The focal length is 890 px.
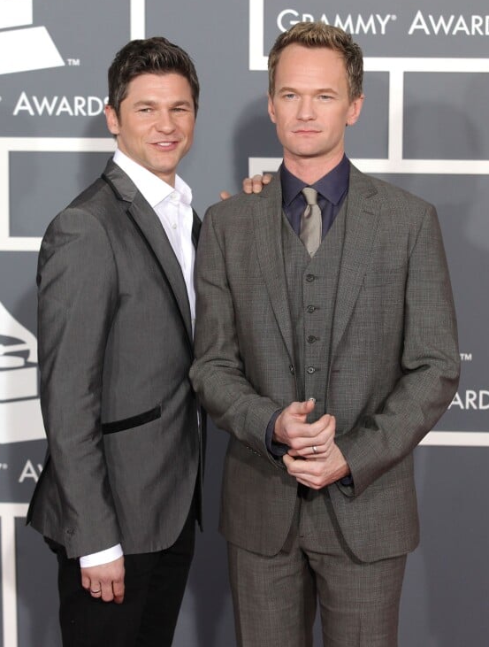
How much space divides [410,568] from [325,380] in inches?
50.4

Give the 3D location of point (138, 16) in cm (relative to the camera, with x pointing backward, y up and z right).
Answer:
(-275, 95, -33)

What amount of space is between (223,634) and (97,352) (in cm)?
148

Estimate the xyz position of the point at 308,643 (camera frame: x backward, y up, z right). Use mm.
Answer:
(-2042, -735, 146)

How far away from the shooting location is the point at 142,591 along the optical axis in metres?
2.02

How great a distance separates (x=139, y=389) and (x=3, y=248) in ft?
3.65

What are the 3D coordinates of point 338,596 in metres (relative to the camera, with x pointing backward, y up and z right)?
(-1.88, -0.58, 0.20)

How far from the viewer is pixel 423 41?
2.72 metres

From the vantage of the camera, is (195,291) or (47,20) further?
(47,20)

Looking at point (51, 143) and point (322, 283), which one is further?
point (51, 143)

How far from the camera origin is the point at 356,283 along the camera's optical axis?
1.83 metres

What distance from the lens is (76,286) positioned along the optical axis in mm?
1828

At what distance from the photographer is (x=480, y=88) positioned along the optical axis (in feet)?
8.95

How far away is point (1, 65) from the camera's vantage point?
9.17 feet

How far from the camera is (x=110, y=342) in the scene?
1932mm

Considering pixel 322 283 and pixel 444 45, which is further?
pixel 444 45

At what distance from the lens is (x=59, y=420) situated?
1.86m

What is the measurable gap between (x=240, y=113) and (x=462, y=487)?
138 centimetres

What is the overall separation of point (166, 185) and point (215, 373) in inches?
19.9

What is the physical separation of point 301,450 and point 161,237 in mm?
597

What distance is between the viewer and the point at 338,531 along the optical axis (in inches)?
73.3
